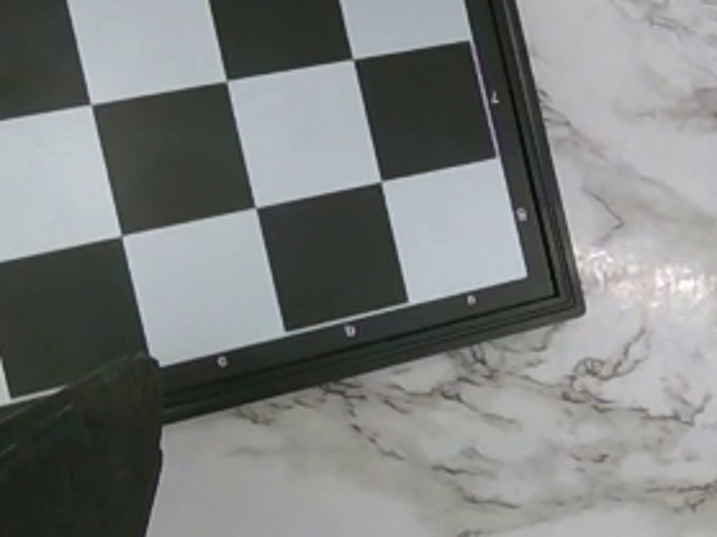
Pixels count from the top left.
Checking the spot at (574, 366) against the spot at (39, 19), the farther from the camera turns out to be the spot at (574, 366).
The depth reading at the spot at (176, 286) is 0.28 m.
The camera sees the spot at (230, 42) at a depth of 0.28 m.
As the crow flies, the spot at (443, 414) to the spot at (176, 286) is 0.09 m.
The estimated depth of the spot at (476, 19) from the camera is 0.29 m.
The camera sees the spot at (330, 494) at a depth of 0.30 m.
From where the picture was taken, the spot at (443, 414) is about 0.31 m away.
